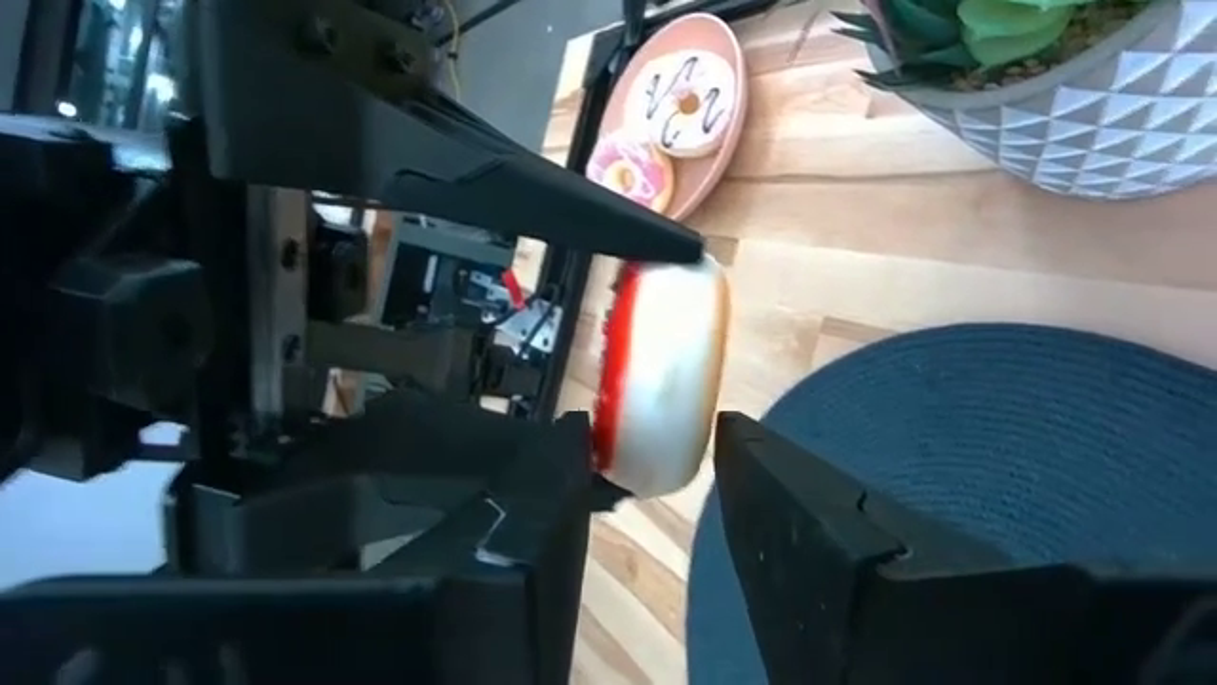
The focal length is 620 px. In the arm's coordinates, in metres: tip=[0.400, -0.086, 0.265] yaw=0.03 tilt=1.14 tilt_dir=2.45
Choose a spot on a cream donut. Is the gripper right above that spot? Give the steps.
Cream donut: at (666, 324)
Spot straight below the gripper: (664, 444)
Offset right in the image ≈ 0.016 m
Offset up in the image ≈ 0.017 m
Image right, in the arm's axes = (cos(yaw), sin(yaw)) = (cos(0.03), sin(0.03)) = (1.000, 0.030)
Image up, in the arm's axes = (-sin(yaw), cos(yaw)) = (-0.030, 1.000)
Move = offset right × image right + offset up × image up = 0.016 × (1.000, 0.030) + 0.017 × (-0.030, 1.000) = (0.015, 0.017) m
Goal = tip + move = (0.400, -0.086) + (0.015, 0.017) = (0.415, -0.069) m
Length of the move = √(0.015² + 0.017²) = 0.023 m
Lined up (within 0.02 m)? 0.023 ≥ 0.02, so no
